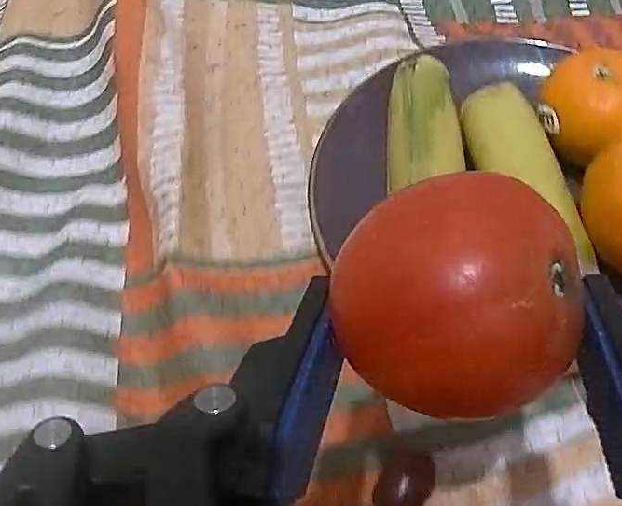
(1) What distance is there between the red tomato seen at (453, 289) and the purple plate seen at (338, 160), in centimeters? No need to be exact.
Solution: 19 cm
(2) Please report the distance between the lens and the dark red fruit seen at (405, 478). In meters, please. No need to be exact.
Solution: 0.18 m
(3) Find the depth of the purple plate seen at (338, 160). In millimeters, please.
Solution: 268 mm
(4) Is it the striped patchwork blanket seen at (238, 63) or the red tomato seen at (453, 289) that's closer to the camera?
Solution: the red tomato
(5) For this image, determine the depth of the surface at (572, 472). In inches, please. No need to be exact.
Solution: 7 in
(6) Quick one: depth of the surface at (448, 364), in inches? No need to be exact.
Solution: 3 in
